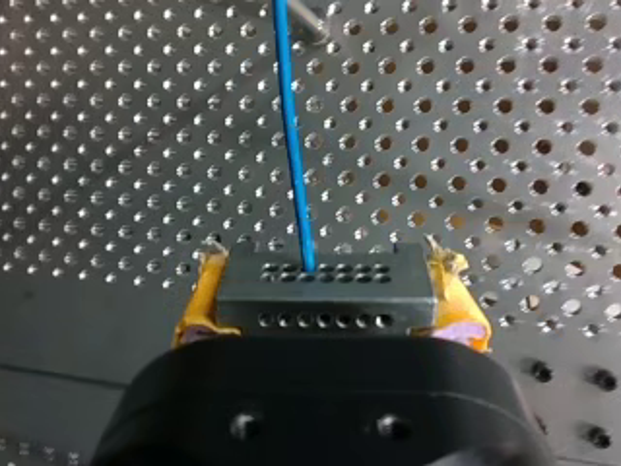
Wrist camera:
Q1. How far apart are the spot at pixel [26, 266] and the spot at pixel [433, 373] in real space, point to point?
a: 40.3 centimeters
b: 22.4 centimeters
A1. a: 40.3 centimeters

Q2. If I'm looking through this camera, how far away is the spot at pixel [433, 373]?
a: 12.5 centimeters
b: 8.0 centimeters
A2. b: 8.0 centimeters

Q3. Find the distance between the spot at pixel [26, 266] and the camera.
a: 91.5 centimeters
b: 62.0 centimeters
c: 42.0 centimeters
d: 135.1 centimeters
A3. c: 42.0 centimeters

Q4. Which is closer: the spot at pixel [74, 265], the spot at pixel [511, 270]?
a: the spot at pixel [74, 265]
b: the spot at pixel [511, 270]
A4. b: the spot at pixel [511, 270]

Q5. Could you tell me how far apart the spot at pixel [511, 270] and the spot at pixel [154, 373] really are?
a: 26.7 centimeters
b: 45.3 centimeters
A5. a: 26.7 centimeters

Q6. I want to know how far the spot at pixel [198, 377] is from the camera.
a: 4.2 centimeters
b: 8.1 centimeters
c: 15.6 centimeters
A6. b: 8.1 centimeters

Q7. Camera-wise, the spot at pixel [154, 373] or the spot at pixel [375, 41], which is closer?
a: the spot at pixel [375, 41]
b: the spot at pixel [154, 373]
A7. b: the spot at pixel [154, 373]

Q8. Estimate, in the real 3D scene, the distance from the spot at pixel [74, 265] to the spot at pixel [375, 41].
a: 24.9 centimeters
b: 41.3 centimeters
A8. a: 24.9 centimeters

